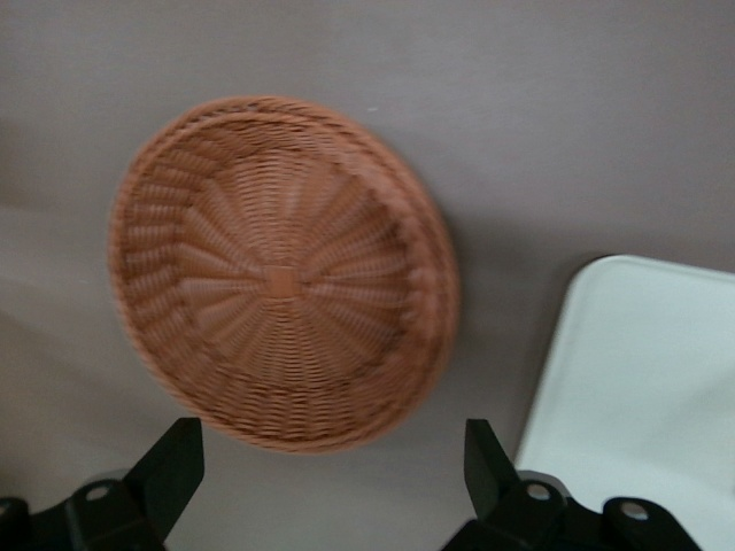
Check whether the width of the round reddish-brown wicker basket @ (284, 270) is under 20 cm. no
